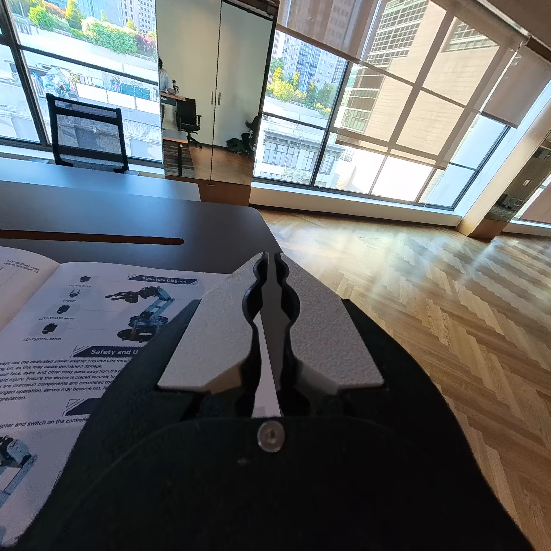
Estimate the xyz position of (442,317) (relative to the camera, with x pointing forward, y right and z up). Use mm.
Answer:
(2245, 1620, -408)

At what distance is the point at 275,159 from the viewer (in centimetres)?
340.8

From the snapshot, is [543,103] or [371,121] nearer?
[371,121]

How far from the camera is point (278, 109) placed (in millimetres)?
3014

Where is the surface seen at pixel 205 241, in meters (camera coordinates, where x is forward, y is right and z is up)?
(0.356, -0.108, 0.052)

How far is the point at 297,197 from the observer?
353.5 centimetres

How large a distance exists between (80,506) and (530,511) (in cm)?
195.8

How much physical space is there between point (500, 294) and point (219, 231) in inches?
154.93

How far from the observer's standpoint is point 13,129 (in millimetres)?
2395

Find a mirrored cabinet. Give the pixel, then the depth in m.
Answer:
(214,89), 2.178 m

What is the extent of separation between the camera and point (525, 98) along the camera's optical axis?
12.613 feet

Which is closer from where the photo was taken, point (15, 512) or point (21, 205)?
point (15, 512)

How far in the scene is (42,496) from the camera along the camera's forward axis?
117 mm

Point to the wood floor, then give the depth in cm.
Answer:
[417,298], 242.3 cm

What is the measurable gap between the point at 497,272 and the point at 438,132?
2472 mm

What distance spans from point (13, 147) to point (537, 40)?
6606mm

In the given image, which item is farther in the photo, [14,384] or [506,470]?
[506,470]

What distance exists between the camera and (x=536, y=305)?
293.5cm

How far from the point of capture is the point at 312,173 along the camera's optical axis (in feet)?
12.142
